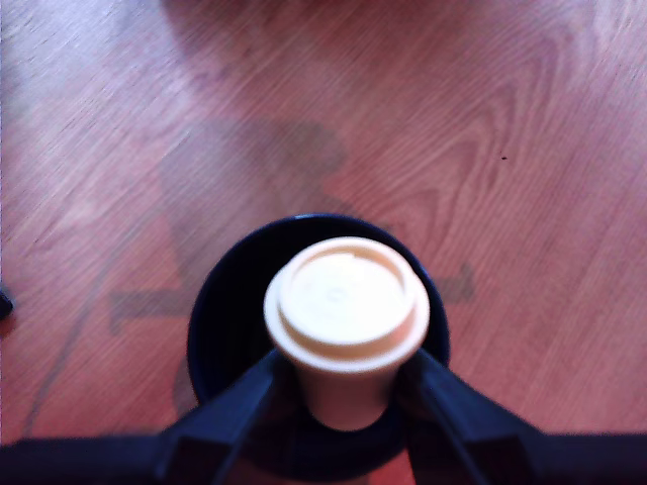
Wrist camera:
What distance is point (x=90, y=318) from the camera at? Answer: 23.4 cm
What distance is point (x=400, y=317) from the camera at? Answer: 8.8 cm
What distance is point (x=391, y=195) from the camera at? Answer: 25.7 cm
